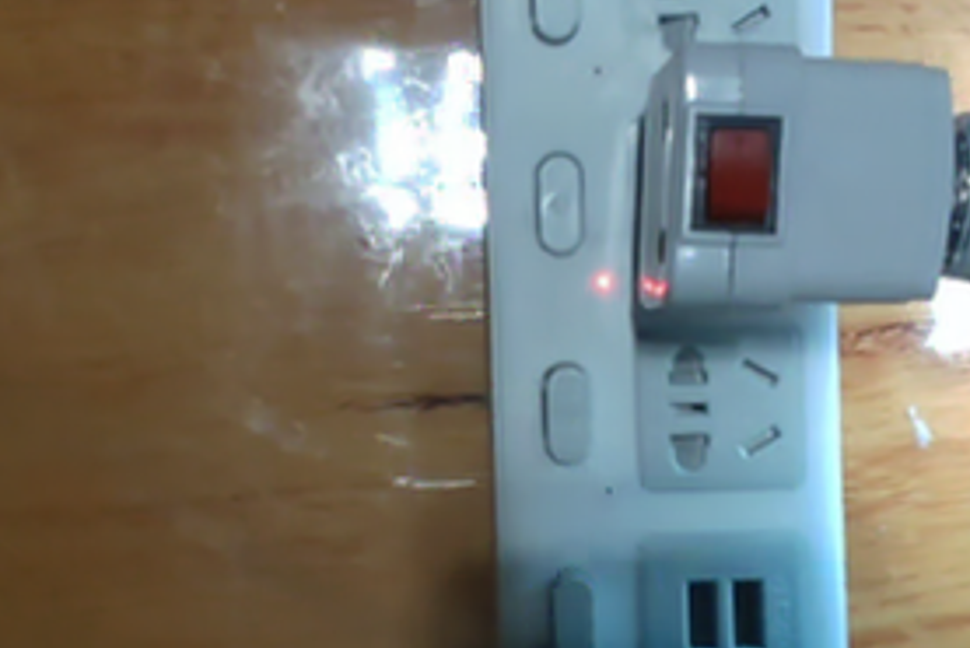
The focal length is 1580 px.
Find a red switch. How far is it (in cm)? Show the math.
Pixel: (744, 148)
Endpoints: (737, 127), (737, 225)
Apparent size = 225 − 127 = 98 px
Real size ≈ 1.6 cm
Distance = focal length × real size / apparent size = 1580 × 1.6 / 98 = 25.8 cm
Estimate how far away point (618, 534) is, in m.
0.319
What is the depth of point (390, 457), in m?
0.350
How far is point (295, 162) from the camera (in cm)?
34.9
